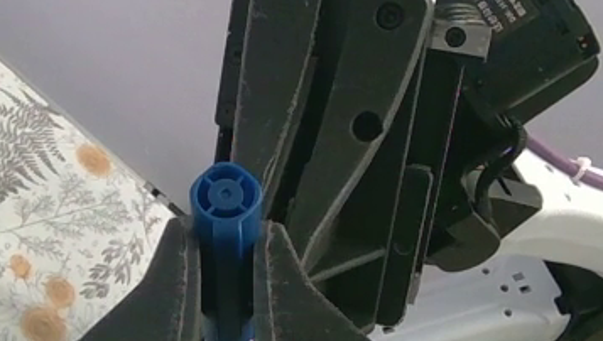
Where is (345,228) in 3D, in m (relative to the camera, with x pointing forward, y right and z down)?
(0.218, 0.012, 0.017)

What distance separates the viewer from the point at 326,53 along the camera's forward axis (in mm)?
208

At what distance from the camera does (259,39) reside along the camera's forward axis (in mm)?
208

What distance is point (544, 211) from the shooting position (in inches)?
15.99

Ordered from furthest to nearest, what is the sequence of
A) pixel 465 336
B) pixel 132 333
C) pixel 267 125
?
1. pixel 465 336
2. pixel 267 125
3. pixel 132 333

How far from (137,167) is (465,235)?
57.7cm

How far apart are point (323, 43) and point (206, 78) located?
58.9cm

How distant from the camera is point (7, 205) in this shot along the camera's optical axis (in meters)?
0.61

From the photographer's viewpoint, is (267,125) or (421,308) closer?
(267,125)

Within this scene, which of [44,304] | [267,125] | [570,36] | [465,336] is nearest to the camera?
[267,125]

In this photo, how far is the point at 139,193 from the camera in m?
0.76

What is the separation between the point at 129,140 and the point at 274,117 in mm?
661

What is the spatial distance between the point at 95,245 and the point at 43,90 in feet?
0.81

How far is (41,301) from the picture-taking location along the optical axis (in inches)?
22.77

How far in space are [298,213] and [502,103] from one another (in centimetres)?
13.6

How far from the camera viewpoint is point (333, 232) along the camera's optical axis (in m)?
0.21

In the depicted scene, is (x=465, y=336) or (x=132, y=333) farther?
(x=465, y=336)

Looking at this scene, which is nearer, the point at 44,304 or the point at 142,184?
the point at 44,304

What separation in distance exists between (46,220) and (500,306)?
1.272 feet

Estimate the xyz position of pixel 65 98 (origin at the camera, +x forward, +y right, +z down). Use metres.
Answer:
(0.817, -0.274, -0.083)

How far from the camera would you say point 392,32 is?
0.667 ft

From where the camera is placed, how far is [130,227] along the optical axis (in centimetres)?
71.5

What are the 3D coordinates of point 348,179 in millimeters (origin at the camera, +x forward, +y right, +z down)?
(192, 12, 2)
